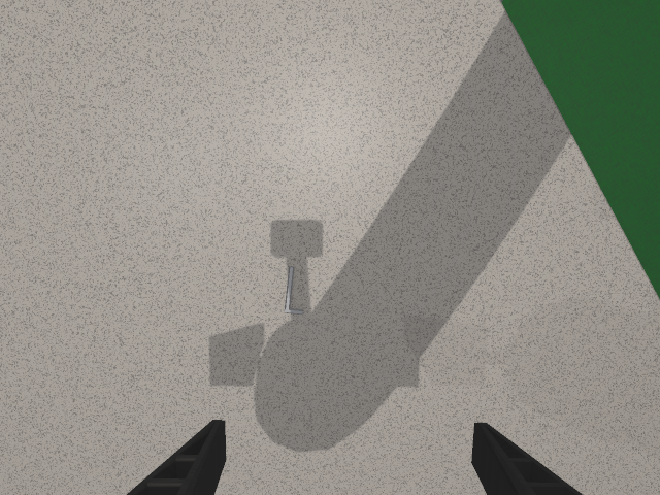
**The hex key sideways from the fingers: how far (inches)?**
1.6 inches to the left

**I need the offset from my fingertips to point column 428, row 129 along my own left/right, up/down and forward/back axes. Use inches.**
3.0 inches to the right, 4.9 inches up, 9.9 inches forward

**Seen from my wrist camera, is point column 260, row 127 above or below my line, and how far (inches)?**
5.0 inches up

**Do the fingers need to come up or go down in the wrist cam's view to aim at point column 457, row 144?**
Up

